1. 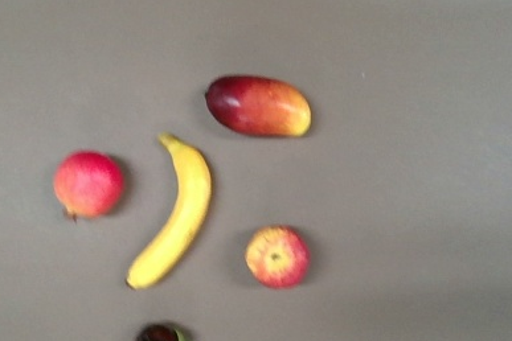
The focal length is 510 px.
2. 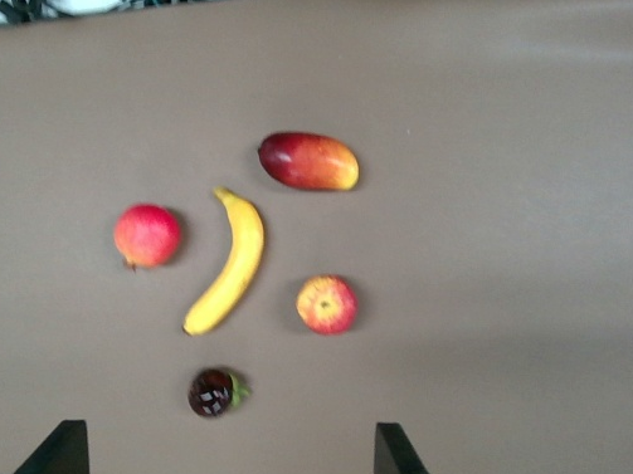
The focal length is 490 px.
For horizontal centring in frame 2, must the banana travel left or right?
right

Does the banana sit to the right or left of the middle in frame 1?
left

